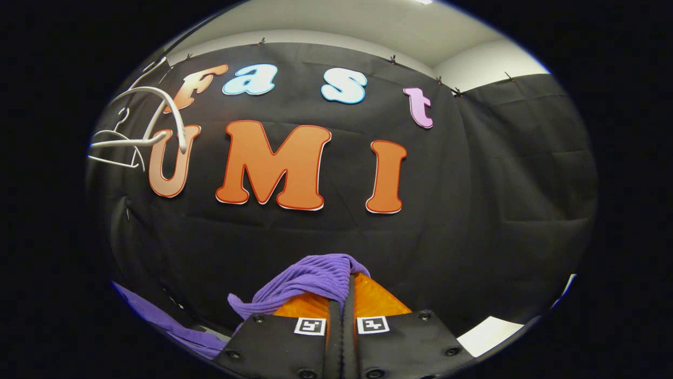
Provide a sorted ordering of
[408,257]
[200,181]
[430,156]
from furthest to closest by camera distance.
[430,156]
[408,257]
[200,181]

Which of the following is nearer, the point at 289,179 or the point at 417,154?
the point at 289,179

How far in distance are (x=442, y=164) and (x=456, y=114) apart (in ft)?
1.86

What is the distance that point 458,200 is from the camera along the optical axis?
793 millimetres

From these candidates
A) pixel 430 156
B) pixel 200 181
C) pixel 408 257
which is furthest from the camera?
pixel 430 156

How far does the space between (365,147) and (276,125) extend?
13.71 inches

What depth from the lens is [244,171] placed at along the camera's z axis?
523 mm

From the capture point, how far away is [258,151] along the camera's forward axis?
21.16 inches

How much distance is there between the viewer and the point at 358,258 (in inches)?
23.47

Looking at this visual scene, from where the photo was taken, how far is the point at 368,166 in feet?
2.12

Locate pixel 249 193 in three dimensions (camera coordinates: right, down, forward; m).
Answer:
(-0.289, 0.012, 0.523)

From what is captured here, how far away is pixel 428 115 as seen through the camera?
792 millimetres

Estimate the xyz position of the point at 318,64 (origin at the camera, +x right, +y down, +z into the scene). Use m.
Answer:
(-0.093, -0.697, 0.638)

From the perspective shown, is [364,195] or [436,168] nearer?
[364,195]

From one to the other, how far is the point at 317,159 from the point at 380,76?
0.68 metres

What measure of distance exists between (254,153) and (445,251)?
1.01 meters

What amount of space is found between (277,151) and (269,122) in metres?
0.14

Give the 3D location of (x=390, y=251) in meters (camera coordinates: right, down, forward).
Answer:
(0.219, 0.282, 0.636)

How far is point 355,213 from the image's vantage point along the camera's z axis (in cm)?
61.3

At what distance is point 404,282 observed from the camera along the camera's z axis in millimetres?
637

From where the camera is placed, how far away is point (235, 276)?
1.584 feet

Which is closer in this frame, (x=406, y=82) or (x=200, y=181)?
(x=200, y=181)

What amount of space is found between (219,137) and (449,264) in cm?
128.8
